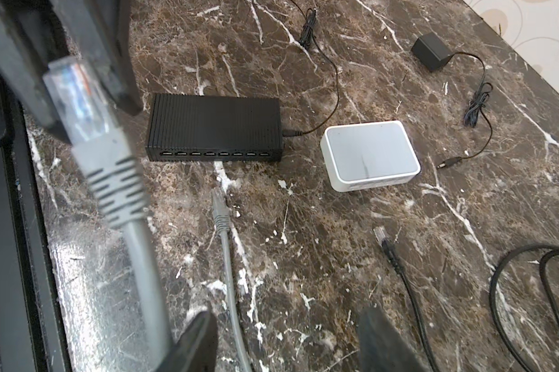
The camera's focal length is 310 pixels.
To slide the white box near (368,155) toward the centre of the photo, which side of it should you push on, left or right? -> right
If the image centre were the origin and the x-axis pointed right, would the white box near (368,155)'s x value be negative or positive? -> positive
